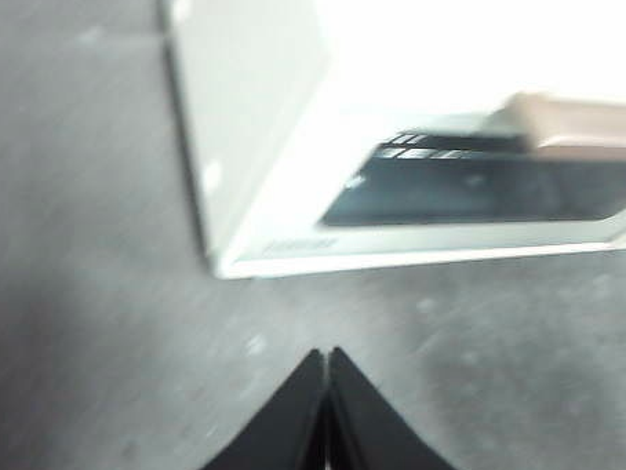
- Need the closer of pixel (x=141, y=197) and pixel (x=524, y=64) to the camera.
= pixel (x=524, y=64)
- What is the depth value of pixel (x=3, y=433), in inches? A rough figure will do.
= 12
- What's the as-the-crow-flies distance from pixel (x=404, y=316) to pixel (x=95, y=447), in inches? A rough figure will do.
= 8
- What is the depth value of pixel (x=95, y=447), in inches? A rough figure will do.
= 12
